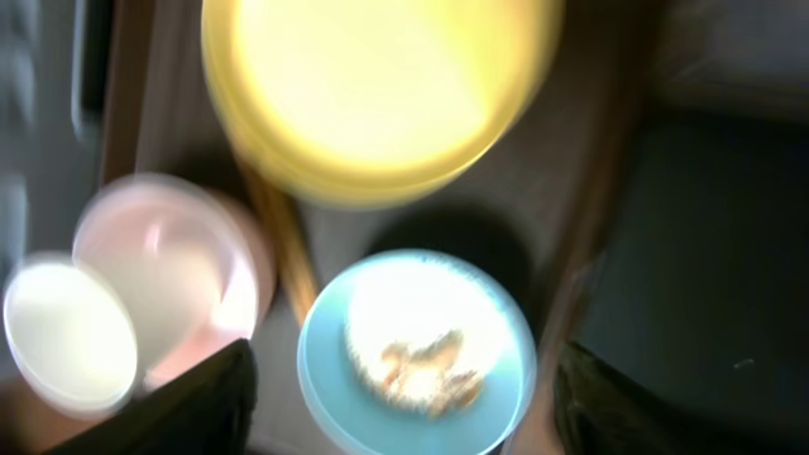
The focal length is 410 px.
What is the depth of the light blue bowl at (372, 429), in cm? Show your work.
Real size ≈ 14.1 cm
Edges: (297, 352), (535, 352)
Size in pixels = 535 - 297 = 238 px
Depth = focal length × real size / size in pixels = 410 × 14.1 / 238 = 24.3 cm
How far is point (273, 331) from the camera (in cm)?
27.5
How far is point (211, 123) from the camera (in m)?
0.259
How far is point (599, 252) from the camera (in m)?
0.230
